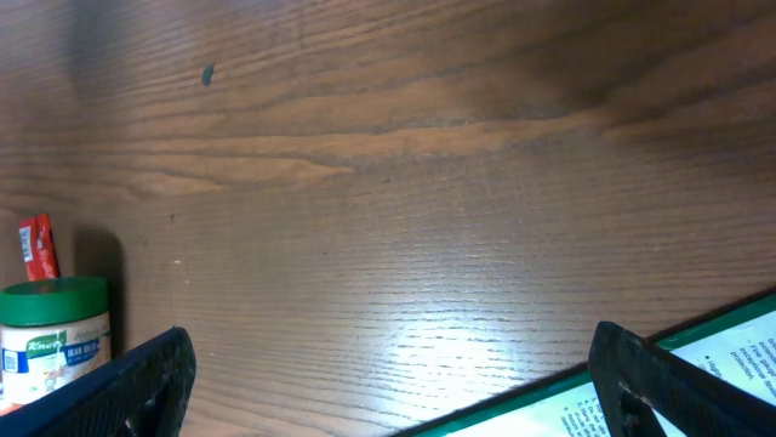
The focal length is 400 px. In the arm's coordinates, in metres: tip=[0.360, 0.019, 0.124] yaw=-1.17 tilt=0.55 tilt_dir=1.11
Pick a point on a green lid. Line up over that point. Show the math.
Green lid: at (66, 299)
Where the gripper would land: (475, 275)
Error right in the picture: about -0.297 m
Error up in the picture: about -0.032 m
Picture right, in the arm's axes = (cos(yaw), sin(yaw)) = (cos(-1.17), sin(-1.17)) = (0.390, -0.921)
Picture up, in the arm's axes = (-sin(yaw), cos(yaw)) = (0.921, 0.390)
Move = error right * picture right + error up * picture up = -0.297 * (0.390, -0.921) + (-0.032) * (0.921, 0.390) = (-0.145, 0.261) m
Target = tip + move = (0.360, 0.019) + (-0.145, 0.261) = (0.215, 0.280) m
Length of the move = sqrt((-0.145)^2 + 0.261^2) = 0.299 m
Lined up before moving (within 0.02 m)? 0.299 >= 0.02, so no
